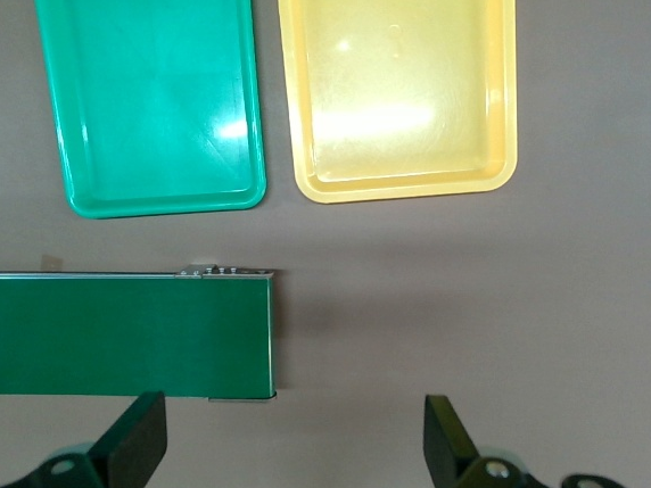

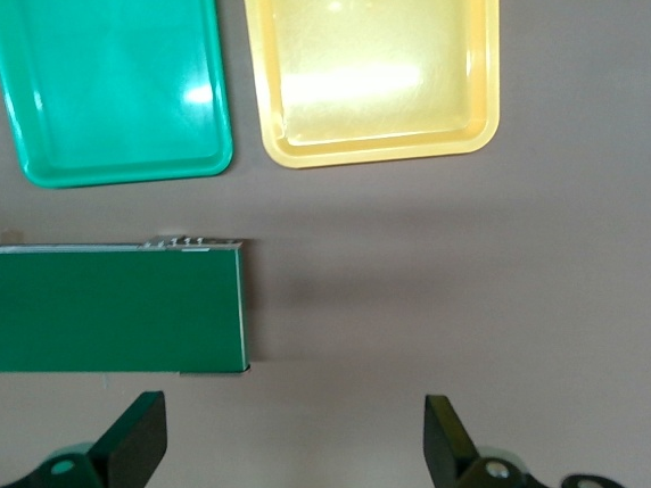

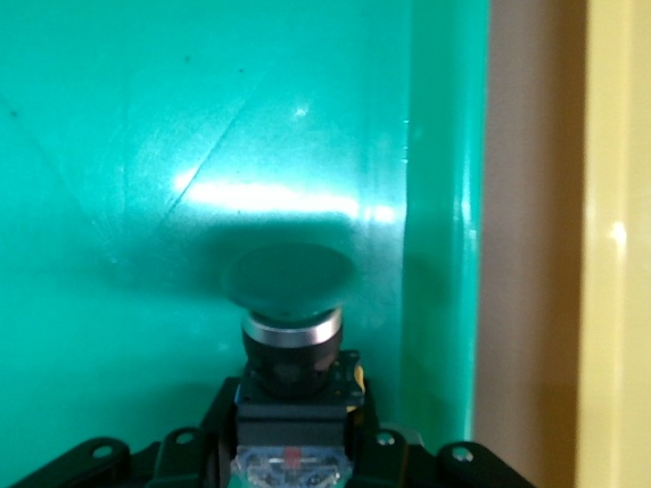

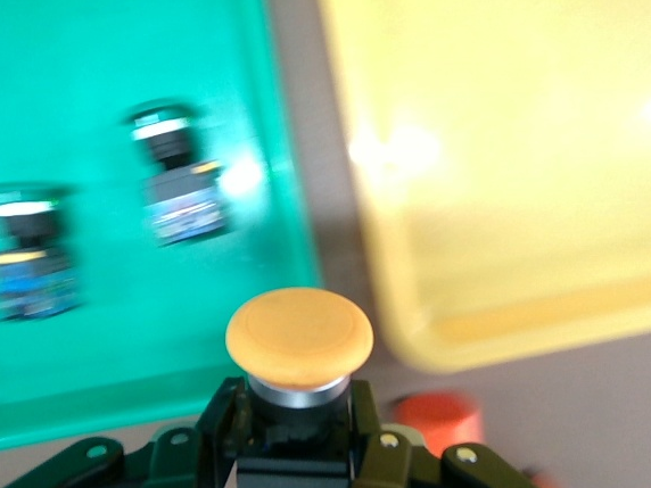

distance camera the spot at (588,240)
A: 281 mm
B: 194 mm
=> A
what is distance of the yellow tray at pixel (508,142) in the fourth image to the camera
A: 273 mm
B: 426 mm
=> A
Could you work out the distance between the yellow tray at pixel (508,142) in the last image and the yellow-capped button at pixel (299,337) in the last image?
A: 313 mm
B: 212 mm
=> B
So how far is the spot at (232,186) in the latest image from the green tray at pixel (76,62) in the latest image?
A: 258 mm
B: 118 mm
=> B
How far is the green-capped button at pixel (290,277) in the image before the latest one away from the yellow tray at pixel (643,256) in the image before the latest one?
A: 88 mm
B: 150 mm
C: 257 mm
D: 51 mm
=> B
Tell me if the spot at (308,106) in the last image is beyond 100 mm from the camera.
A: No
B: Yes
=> B
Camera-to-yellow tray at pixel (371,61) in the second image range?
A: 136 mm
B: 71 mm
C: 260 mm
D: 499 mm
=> D
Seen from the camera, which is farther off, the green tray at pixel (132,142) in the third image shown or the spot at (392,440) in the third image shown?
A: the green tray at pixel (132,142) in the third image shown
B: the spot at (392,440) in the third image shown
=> A
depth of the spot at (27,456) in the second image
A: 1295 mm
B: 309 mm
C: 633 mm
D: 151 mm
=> C
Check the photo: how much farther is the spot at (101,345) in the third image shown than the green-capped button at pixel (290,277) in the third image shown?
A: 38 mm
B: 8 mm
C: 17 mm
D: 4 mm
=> A
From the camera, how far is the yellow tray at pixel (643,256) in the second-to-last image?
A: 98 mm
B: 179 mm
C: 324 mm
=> B
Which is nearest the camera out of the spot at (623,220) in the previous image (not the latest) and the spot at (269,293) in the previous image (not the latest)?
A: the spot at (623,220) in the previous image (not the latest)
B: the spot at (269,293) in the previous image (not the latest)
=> B
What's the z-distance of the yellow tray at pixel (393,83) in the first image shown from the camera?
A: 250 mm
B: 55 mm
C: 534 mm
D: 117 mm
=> C
